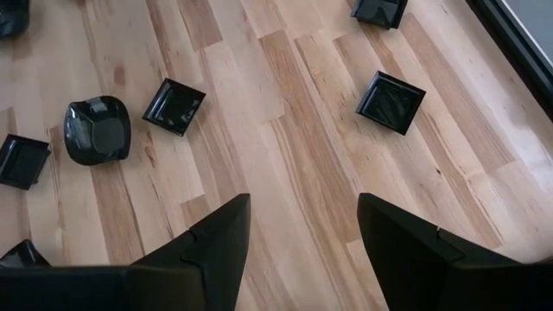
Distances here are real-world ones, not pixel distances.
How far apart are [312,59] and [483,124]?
22.2 cm

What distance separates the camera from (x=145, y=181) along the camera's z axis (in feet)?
1.137

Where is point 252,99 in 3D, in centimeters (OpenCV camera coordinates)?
(-3.8, -7.2, 36.2)

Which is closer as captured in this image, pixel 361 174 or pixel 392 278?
pixel 392 278

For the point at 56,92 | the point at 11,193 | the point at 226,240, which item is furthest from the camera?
the point at 56,92

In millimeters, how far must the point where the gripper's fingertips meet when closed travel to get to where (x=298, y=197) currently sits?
219

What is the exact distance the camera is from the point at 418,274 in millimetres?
68

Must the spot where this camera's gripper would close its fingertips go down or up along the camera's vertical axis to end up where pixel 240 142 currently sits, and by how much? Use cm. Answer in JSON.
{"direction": "up", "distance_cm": 3.4}

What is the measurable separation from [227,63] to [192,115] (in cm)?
8.8

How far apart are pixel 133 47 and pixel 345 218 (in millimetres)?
372

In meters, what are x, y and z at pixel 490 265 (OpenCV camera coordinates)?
(0.038, 0.020, 0.050)

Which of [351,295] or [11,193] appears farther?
[11,193]

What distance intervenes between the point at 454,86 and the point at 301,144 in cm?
20.3

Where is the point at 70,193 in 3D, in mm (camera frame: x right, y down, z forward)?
(-268, 49, 351)

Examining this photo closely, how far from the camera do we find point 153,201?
1.114ft

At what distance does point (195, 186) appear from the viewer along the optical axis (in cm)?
34.0

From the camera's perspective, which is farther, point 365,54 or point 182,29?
point 182,29

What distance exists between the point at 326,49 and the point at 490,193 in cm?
26.0

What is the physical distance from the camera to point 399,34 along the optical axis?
367 millimetres

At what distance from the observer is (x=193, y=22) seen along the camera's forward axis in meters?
0.401

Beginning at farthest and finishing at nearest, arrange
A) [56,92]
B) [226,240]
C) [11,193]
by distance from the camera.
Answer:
[56,92] → [11,193] → [226,240]

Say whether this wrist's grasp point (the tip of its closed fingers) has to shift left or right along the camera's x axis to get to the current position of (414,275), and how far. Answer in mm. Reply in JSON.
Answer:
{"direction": "right", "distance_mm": 23}

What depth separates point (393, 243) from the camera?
0.259 ft

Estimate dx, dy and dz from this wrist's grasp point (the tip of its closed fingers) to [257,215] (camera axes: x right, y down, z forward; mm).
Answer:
(-39, 51, 216)

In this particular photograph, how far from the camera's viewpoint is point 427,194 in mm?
315

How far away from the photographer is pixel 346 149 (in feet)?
1.102

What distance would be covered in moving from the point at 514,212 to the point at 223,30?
1.385ft
